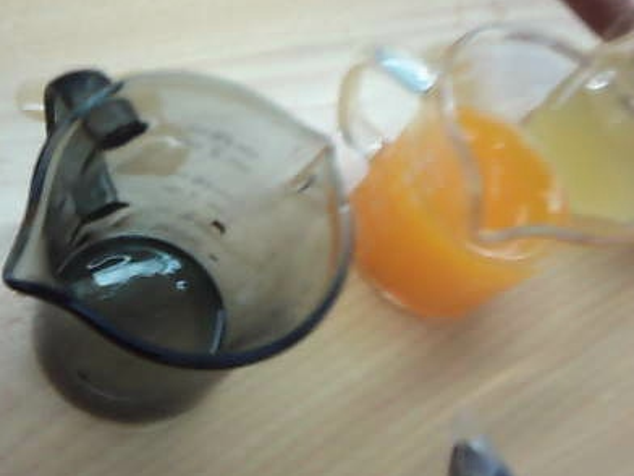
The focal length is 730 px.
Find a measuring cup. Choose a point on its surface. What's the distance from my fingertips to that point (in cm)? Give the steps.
Where the fingertips would meet: pixel (161, 471), depth: about 9.5 cm
Measuring cup: pixel (185, 238), depth: about 18.8 cm
Forward = object depth - fingertip depth = 18.8 - 9.5 = 9.3 cm
Right of the fingertips: about -0.3 cm
Down from the fingertips: about -2.2 cm
Total distance = sqrt(forward^2 + right^2 + down^2) = sqrt(9.3^2 + (-0.3)^2 + (-2.2)^2) = 9.6 cm
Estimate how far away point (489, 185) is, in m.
0.184
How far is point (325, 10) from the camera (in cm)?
25.4
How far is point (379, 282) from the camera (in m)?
0.199
